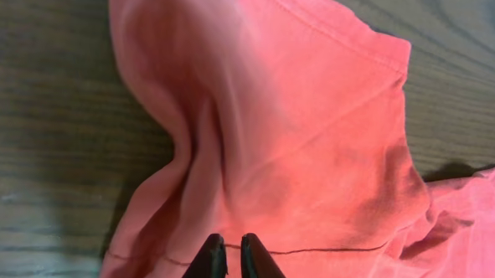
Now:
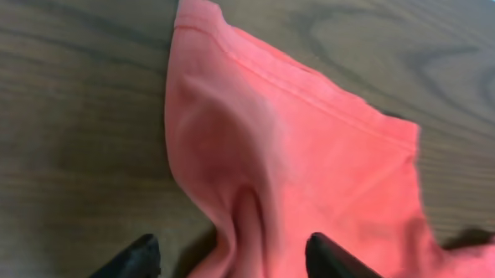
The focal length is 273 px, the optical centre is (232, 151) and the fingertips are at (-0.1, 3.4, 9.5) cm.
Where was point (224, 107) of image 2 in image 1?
out of view
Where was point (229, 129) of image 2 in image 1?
[181, 18]
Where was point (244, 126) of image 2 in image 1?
[199, 16]
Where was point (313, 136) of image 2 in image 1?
[289, 48]
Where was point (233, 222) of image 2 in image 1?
[188, 129]
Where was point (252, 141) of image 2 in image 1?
[209, 34]
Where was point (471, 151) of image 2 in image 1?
[468, 81]
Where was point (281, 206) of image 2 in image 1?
[246, 118]
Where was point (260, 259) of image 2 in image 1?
[218, 170]
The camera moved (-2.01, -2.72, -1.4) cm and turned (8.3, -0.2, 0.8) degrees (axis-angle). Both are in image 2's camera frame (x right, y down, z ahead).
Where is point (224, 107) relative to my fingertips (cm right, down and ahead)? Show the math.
Match in image 1: out of view, so can't triangulate
Estimated depth ≈ 13.4 cm
Right of the camera = (x - centre x) × depth / focal length = (224 - 232) × 13.4 / 273 = -0.4 cm
Down from the camera = (y - centre y) × depth / focal length = (107 - 151) × 13.4 / 273 = -2.2 cm
From the fingertips = (right, down, depth) - fingertips = (-0.4, -2.2, 13.4) - (-0.1, 3.4, 9.5) = (-0.3, -5.6, 3.9) cm
Between the fingers? no
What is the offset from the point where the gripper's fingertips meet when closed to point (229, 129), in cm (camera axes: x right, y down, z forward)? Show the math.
Match in image 1: (181, 18)
Lens distortion: small
Without the rotation = (181, 18) rotated by (-8.3, 0.2, -0.8) degrees = (183, 65)
Disparity in y = 65 - 129 = -64 px
Pixels from centre = 65 - 151 = -86 px
Depth = (focal length × move down - pixels from centre × move ahead) / disparity = (273 × (-2.72) - (-86) × (-1.4)) / (-64) = (-742.56 - 120.4) / (-64) = -862.96 / (-64) = 13.5 cm
Right of the camera = (x - centre x) × depth / focal length = (229 - 232) × 13.5 / 273 = -0.1 cm
Down from the camera = (y - centre y) × depth / focal length = (129 - 151) × 13.5 / 273 = -1.1 cm
From the fingertips = (right, down, depth) - fingertips = (-0.1, -1.1, 13.5) - (-0.1, 3.4, 9.5) = (0.0, -4.5, 4.0) cm
Between the fingers? no
